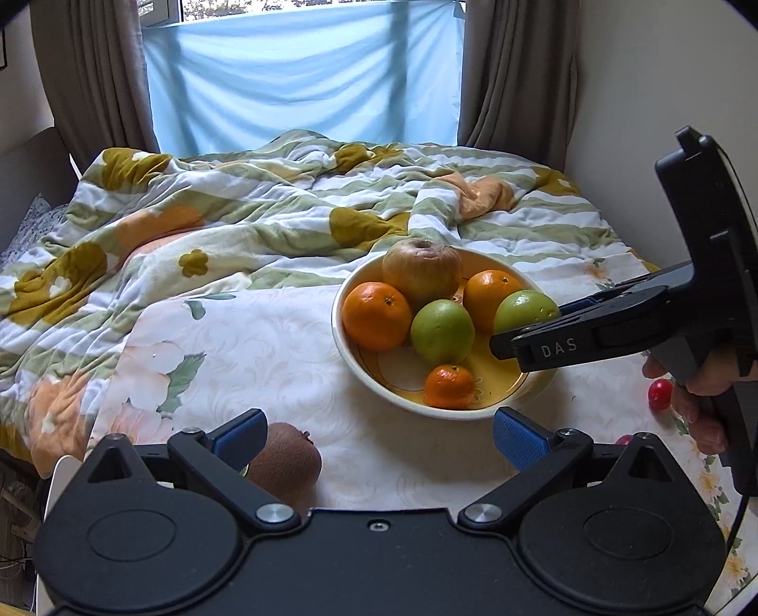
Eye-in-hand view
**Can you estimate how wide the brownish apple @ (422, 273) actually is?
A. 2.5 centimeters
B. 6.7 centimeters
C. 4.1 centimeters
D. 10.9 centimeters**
B.

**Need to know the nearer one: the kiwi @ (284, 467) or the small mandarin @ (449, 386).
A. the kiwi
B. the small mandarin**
A.

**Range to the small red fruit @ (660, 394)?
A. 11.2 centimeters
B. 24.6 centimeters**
B.

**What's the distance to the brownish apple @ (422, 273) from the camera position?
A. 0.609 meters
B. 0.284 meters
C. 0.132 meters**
B.

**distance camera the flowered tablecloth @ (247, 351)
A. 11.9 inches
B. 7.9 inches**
A.

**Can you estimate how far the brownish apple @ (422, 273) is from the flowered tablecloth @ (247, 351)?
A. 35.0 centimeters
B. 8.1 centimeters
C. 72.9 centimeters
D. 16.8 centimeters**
D.

